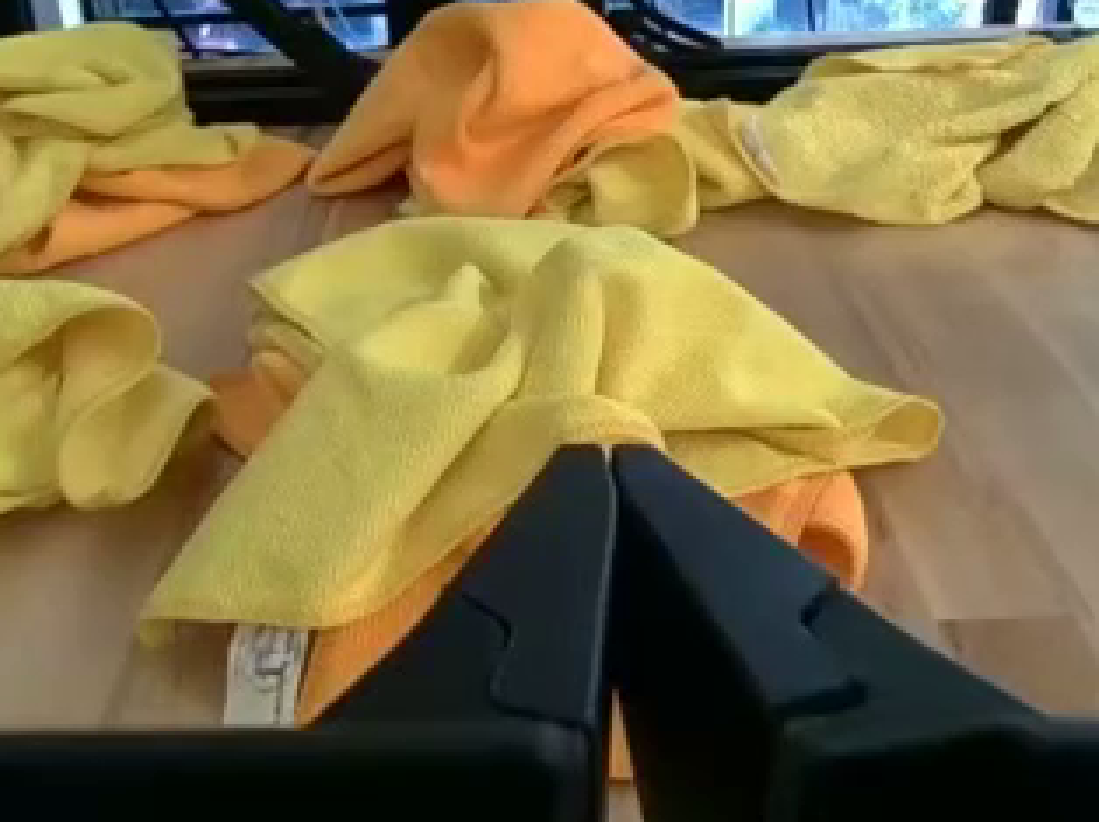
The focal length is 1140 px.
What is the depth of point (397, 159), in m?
0.612
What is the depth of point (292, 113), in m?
0.746
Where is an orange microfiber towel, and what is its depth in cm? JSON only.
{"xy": [509, 92], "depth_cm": 54.1}
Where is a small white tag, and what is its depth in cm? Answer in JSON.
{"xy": [267, 648], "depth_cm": 30.4}
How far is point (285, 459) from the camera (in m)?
0.326
